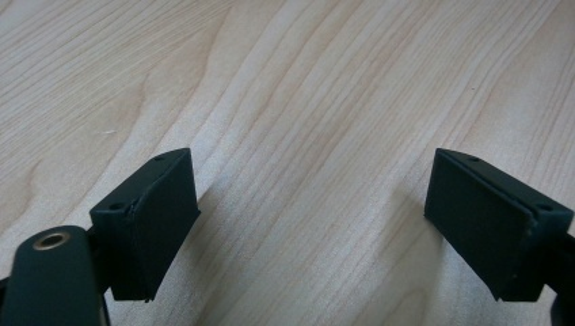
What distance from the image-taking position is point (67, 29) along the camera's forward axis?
14.3 centimetres

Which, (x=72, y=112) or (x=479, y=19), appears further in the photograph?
(x=479, y=19)

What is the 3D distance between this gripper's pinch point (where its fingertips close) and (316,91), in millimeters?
40

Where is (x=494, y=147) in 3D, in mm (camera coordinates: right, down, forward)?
(81, -6, 114)

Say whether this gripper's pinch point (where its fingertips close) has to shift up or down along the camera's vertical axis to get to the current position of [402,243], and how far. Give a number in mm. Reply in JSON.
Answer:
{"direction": "down", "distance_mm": 19}

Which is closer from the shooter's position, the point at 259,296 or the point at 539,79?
the point at 259,296

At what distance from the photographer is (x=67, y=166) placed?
0.110 m

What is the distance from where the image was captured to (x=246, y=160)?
11.2 centimetres

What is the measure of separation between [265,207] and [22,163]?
9.4 cm

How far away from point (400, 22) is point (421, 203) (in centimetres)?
9.4

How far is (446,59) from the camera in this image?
13.5cm

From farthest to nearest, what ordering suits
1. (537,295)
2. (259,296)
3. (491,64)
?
(491,64), (259,296), (537,295)

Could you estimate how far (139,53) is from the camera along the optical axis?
13.6 centimetres

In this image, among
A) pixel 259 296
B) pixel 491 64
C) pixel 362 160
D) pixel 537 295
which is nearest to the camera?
pixel 537 295

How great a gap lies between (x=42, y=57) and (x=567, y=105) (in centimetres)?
23.3

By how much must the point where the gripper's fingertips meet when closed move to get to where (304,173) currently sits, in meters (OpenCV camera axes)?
(-0.003, -0.004, -0.004)

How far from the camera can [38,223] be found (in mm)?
101

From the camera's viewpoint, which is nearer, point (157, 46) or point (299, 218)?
point (299, 218)

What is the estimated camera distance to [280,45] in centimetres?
13.8

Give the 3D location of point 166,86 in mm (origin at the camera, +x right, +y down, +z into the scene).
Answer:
(-53, -33, 127)

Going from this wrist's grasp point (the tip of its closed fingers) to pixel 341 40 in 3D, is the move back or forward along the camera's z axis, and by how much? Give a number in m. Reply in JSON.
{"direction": "forward", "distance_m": 0.026}

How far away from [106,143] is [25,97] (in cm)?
4.7

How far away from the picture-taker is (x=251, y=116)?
0.120 metres

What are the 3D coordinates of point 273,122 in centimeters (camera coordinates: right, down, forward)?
(-0.6, -1.6, 11.9)

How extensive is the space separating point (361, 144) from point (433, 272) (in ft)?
0.165

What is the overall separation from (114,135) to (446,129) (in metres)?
0.133

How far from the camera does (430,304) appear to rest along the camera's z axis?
90mm
